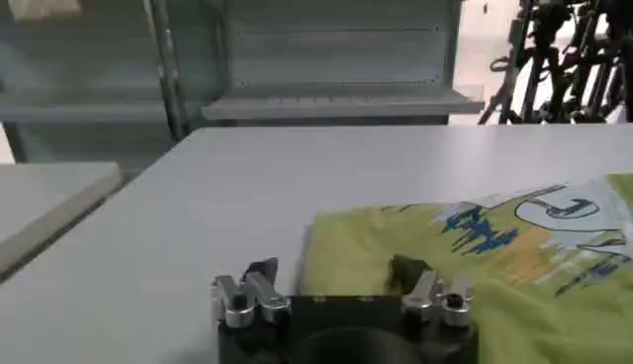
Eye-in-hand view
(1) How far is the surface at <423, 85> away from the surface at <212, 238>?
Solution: ~123.6cm
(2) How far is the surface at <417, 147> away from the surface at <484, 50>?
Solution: ~112.2cm
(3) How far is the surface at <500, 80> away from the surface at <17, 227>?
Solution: ~155.8cm
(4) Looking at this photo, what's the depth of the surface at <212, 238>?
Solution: ~27.9cm
